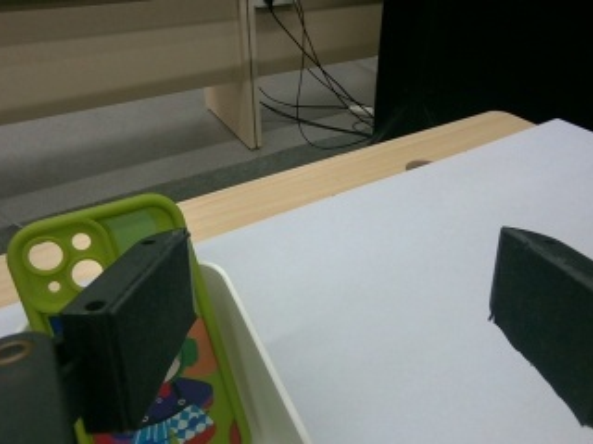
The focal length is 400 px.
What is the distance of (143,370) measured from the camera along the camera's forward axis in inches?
2.90

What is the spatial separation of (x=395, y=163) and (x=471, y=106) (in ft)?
3.195

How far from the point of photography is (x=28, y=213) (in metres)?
1.504

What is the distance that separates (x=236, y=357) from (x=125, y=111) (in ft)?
7.330

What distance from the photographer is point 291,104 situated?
218.3cm

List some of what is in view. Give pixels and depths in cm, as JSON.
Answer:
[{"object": "bin wall", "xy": [256, 370], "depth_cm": 18.7}, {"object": "green phone case", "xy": [130, 228], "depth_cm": 19.4}]

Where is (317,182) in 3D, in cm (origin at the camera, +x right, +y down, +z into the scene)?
(2.7, -4.9, 49.2)

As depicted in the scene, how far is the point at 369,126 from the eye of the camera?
1.973m

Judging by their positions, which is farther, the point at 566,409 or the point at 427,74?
the point at 427,74

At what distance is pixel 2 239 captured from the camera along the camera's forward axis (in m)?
1.394

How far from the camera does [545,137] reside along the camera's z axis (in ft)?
1.753

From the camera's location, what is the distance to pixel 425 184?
1.475 ft

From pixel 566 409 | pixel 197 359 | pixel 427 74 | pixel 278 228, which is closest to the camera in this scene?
pixel 197 359

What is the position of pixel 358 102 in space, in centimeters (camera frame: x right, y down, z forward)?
(33.6, -64.3, 214.7)

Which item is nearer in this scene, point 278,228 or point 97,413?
point 97,413

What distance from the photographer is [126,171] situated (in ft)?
5.640

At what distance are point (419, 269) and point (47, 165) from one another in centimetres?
186.0

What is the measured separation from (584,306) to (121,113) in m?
2.375
